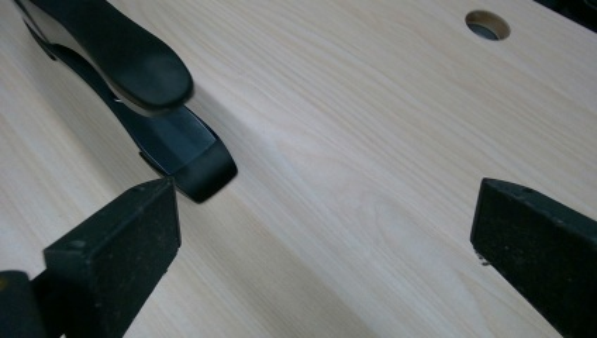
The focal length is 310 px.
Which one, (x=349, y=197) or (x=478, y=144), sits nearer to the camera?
(x=349, y=197)

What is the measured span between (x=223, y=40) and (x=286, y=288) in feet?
0.76

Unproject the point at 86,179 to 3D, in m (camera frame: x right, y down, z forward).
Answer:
(-0.152, 0.008, 0.219)

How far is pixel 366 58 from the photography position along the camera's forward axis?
0.29m

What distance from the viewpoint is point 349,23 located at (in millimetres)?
316

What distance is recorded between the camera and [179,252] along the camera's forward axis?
20.1 cm

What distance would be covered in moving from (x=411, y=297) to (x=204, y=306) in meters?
0.13

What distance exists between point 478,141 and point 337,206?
0.14 m

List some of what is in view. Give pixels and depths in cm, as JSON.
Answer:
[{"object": "stapler", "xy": [140, 78], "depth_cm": 13.9}]

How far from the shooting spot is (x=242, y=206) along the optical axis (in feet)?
0.72

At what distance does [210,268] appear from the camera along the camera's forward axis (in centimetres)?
19.9

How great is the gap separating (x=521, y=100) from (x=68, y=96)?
0.40m

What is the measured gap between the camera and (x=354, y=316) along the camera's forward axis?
19.2 cm

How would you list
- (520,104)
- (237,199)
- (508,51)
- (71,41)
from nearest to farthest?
(71,41), (237,199), (520,104), (508,51)

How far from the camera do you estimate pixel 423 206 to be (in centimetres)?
23.0

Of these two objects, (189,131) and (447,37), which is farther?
(447,37)

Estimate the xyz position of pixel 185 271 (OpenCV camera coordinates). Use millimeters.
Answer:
(-73, 66, 196)

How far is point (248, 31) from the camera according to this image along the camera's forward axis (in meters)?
0.30
